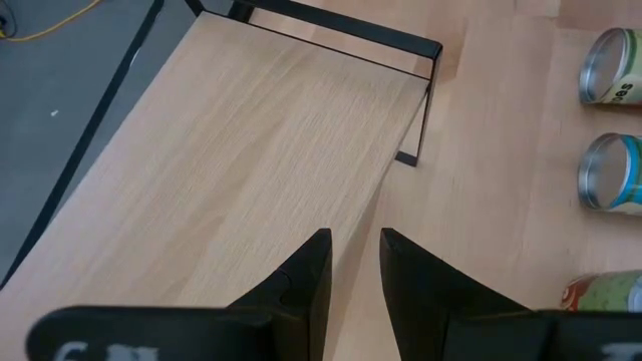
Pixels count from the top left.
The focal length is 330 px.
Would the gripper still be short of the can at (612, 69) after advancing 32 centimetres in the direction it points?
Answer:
Nope.
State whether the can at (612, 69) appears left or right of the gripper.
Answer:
Right.
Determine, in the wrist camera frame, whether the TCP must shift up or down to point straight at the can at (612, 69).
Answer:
Up.
